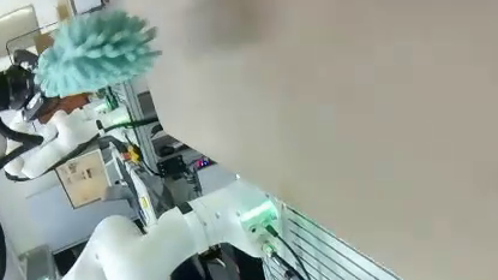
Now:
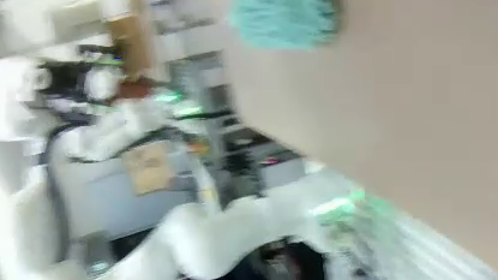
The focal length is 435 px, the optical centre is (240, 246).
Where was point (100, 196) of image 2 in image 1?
[39, 211]
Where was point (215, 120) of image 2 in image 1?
[144, 127]
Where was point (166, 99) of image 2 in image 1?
[97, 108]
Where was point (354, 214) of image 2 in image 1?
[281, 217]
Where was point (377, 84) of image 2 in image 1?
[277, 94]
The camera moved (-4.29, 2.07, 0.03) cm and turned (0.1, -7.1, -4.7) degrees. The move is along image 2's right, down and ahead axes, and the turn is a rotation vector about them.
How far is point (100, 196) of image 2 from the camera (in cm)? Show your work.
In image 1: (39, 211)
Lens distortion: too large to triangulate
Estimated depth ≈ 461.5 cm
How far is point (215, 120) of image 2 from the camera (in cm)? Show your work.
In image 1: (144, 127)
Lens distortion: small
Without the rotation = (144, 127) rotated by (-0.1, 7.1, 4.7) degrees = (209, 125)
Shift in x = 209 - 215 = -6 px, too small to triangulate
Estimated depth ≈ 230.3 cm
